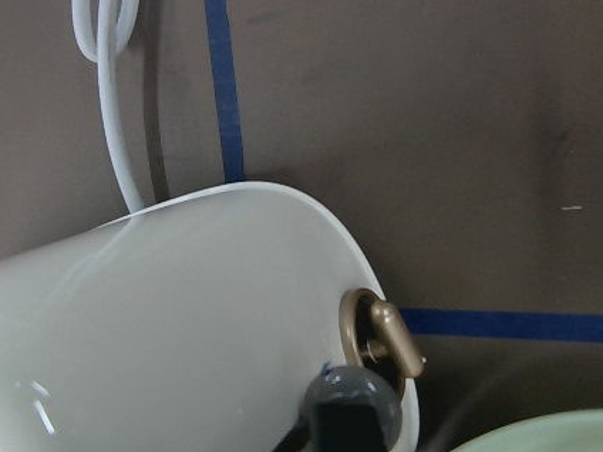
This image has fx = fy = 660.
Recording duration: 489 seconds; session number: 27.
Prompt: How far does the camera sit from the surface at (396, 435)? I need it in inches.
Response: Approx. 7.0 in.

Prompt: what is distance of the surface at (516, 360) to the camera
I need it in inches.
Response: Approx. 9.5 in.

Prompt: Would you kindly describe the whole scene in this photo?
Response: A large, glossy white object rests on a brownish surface marked with blue tape, with a bronze-coloured metal fitting near its edge. A white cord lies toward the upper left, and part of a pale green object shows at the lower right. A dark gripper part with a greyish tip is visible at the bottom.

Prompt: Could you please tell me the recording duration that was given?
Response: The recording duration was 489 seconds.

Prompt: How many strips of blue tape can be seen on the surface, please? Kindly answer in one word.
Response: Two

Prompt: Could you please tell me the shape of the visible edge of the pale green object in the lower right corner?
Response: A smooth, rounded curve

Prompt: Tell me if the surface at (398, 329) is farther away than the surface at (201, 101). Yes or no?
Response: No.

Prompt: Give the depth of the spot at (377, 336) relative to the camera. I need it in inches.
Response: Approx. 8.6 in.

